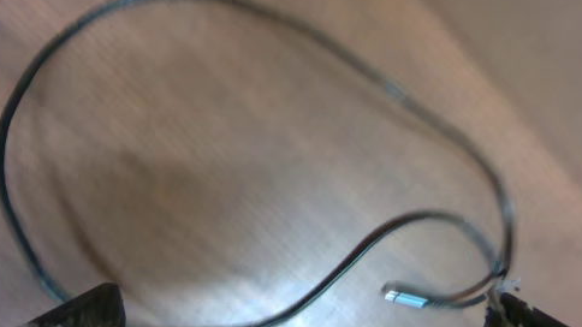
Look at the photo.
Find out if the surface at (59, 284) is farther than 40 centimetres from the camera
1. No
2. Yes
1
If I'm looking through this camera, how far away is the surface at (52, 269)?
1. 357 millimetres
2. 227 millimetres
2
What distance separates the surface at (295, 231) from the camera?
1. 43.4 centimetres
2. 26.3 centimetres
2
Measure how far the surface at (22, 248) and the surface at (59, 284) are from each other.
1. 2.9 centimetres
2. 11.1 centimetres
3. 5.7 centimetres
1
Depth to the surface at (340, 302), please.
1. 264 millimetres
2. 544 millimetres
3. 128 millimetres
1
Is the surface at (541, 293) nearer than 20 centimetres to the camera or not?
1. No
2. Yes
1
